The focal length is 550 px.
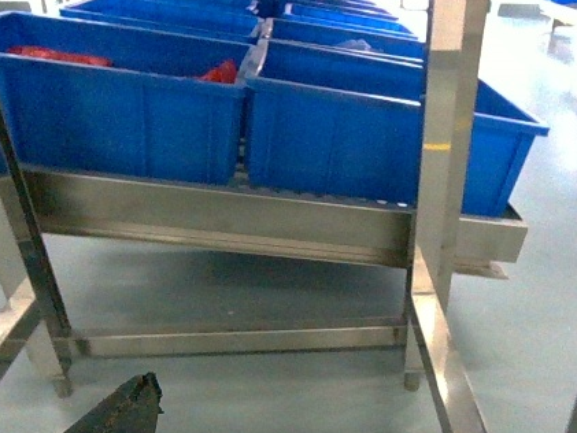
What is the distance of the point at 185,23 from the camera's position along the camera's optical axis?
1.554 meters

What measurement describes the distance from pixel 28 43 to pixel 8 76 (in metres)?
0.331

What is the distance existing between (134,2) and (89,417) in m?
1.611

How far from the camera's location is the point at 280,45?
3.755 feet

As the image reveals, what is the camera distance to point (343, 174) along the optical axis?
91.1 cm

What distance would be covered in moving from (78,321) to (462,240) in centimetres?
74.6

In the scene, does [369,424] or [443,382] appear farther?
[369,424]

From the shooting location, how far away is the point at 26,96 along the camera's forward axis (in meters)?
0.852

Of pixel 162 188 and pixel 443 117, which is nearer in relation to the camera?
pixel 443 117

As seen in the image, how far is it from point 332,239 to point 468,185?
243 millimetres

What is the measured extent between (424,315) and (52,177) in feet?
1.918

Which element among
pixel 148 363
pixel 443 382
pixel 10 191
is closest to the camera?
pixel 443 382

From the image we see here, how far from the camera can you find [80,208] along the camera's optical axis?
2.873 ft

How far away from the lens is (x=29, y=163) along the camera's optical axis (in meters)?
0.880

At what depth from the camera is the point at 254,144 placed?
34.84 inches

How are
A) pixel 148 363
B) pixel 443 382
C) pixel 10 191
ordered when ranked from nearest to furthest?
pixel 443 382 → pixel 10 191 → pixel 148 363

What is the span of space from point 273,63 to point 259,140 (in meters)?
0.329

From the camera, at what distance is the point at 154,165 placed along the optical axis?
2.948 feet

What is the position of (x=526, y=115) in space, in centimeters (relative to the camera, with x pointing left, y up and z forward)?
(-40.8, 17.3, 92.4)

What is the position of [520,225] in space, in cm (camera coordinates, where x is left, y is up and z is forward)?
(-37.8, -1.4, 87.1)

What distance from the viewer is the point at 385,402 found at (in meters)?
0.863

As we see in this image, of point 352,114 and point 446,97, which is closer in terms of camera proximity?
point 446,97

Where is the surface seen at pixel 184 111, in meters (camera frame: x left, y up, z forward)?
(0.156, 0.157, 0.853)
